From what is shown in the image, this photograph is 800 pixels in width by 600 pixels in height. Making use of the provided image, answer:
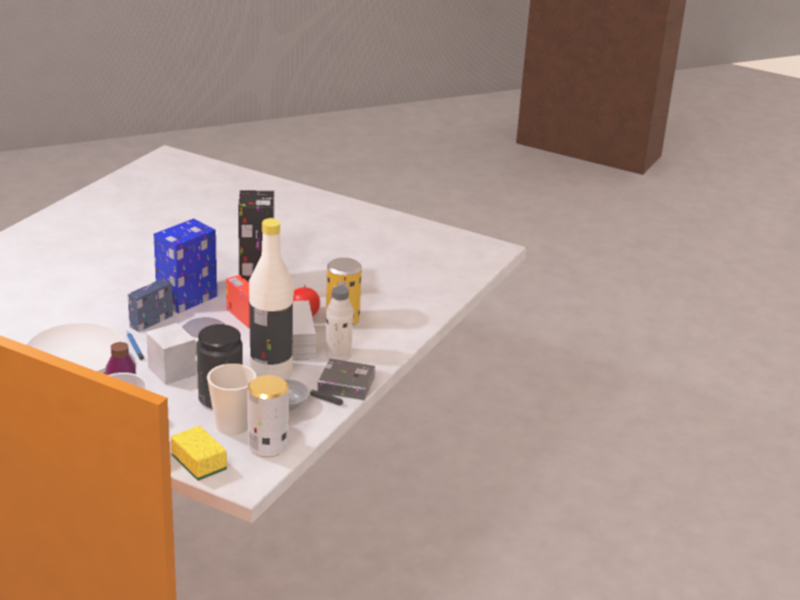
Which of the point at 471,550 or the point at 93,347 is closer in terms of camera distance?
the point at 93,347

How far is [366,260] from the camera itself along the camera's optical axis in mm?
2792

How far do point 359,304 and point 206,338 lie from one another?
0.397 m

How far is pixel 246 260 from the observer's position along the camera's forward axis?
257.6 centimetres

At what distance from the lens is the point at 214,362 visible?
7.336ft

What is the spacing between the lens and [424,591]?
305.9cm

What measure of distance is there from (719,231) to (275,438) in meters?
2.975

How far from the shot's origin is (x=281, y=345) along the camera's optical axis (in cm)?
233.6

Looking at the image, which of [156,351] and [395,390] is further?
[395,390]

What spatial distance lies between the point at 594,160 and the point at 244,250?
2.916m

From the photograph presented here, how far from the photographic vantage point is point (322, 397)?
7.630 feet

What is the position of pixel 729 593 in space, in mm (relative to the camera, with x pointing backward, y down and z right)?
(-3105, 684, 768)

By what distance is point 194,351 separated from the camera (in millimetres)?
2355

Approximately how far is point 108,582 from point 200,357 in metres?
0.449

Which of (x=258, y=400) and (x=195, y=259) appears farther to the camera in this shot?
(x=195, y=259)

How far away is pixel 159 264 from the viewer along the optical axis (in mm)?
2549

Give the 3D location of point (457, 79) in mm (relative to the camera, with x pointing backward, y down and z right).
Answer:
(-5764, -954, 249)
